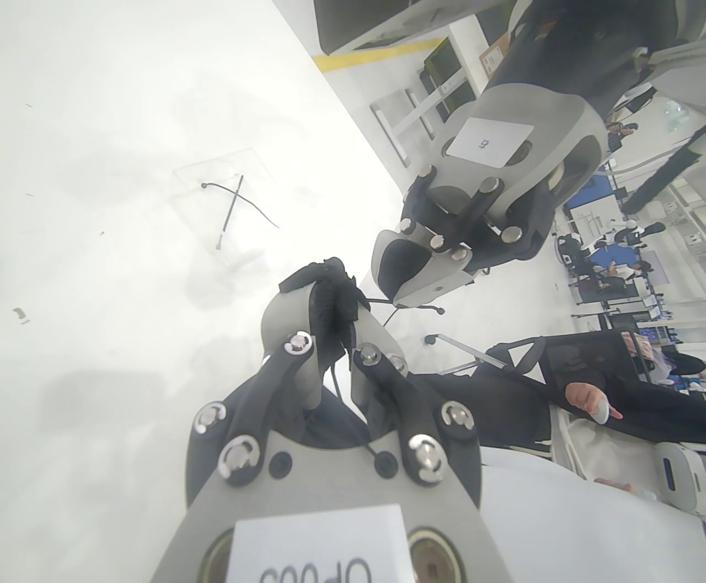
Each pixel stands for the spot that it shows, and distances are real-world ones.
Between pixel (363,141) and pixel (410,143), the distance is 1834 mm.
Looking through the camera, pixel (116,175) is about 222 mm away.
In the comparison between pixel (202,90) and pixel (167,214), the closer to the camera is pixel (167,214).
